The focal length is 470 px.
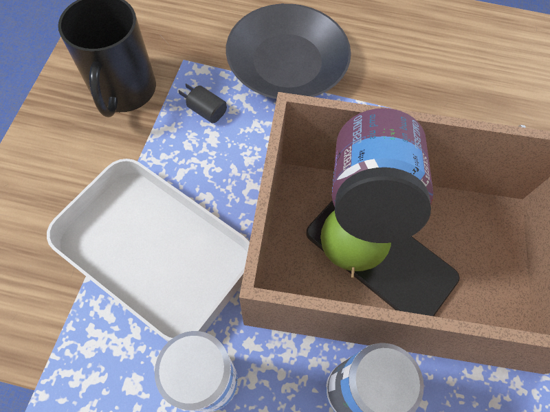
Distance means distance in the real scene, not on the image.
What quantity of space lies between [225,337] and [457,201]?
0.299 metres

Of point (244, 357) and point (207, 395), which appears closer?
point (207, 395)

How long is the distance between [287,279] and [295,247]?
0.037 meters

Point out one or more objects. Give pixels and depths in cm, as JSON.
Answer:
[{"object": "jar", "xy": [382, 176], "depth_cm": 35.7}, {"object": "plate", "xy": [288, 51], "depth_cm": 61.4}, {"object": "tray", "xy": [151, 248], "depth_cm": 49.7}, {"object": "can", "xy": [195, 373], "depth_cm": 32.4}]

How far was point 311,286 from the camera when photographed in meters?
0.485

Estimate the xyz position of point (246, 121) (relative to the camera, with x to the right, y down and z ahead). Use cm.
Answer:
(-3.5, -10.3, 57.1)

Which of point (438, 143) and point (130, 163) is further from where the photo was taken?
point (130, 163)

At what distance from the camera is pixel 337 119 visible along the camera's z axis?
17.77 inches

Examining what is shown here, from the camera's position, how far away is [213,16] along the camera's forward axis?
0.643 m

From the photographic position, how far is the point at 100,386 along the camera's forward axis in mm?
442

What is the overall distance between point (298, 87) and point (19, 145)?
343mm

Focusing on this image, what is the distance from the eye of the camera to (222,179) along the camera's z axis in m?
0.537

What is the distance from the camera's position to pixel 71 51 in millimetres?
492

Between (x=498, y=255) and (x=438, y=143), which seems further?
(x=498, y=255)

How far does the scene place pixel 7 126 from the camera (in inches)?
56.17

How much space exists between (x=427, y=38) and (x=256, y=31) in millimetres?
236

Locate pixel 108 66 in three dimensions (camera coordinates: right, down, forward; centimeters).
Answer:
(-17.9, -15.0, 50.0)

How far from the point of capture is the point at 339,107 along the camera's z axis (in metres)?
0.438
